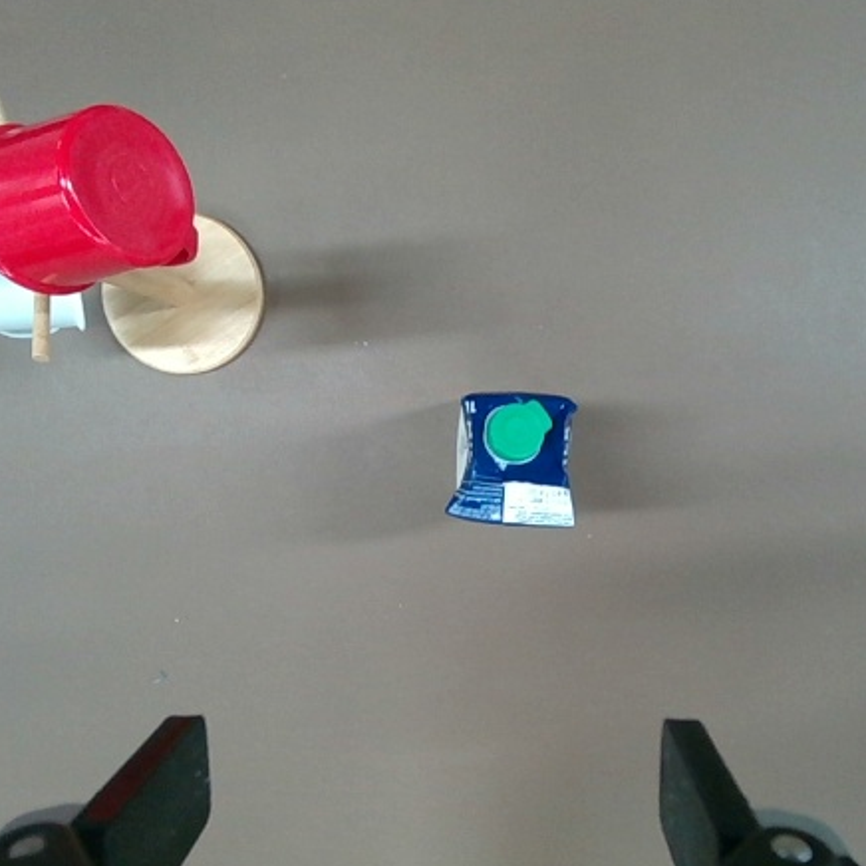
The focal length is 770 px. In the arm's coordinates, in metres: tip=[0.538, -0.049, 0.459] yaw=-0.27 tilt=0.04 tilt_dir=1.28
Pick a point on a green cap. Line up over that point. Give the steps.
Green cap: at (519, 426)
Going straight down, the gripper lands at: (471, 523)
Gap right in the picture ≈ 0.031 m
Gap up in the picture ≈ 0.075 m
Picture right, in the arm's axes = (cos(yaw), sin(yaw)) = (cos(-0.27), sin(-0.27)) = (0.964, -0.267)
Picture up, in the arm's axes = (-sin(yaw), cos(yaw)) = (0.267, 0.964)
Move = gap right × picture right + gap up × picture up = 0.031 × (0.964, -0.267) + 0.075 × (0.267, 0.964) = (0.050, 0.064) m
Goal = tip + move = (0.538, -0.049) + (0.050, 0.064) = (0.588, 0.015) m
Length of the move = √(0.050² + 0.064²) = 0.081 m
Lined up to begin with (within 0.02 m)? 0.081 ≥ 0.02, so no
